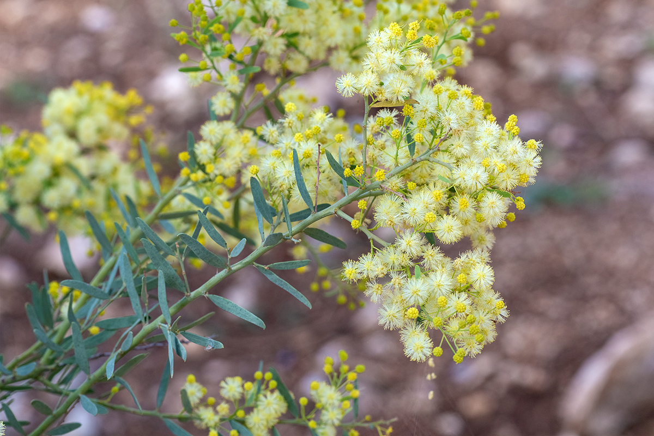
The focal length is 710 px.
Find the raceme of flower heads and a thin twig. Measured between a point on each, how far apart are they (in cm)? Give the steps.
Raceme of flower heads: at (436, 205), depth ≈ 26.5 cm
Thin twig: at (317, 179), depth ≈ 27.0 cm
Difference in the image plane ≈ 4.6 cm
Depth difference = 27.0 − 26.5 = 0.5 cm
Distance = √(difference in the image plane² + depth difference²) = √(4.6² + 0.5²) = 4.6 cm
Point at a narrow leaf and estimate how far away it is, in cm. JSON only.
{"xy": [131, 286], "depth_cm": 28.5}
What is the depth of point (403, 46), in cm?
27.8
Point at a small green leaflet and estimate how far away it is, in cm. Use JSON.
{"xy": [301, 181], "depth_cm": 26.7}
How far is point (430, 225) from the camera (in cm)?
26.6
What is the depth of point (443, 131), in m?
0.268
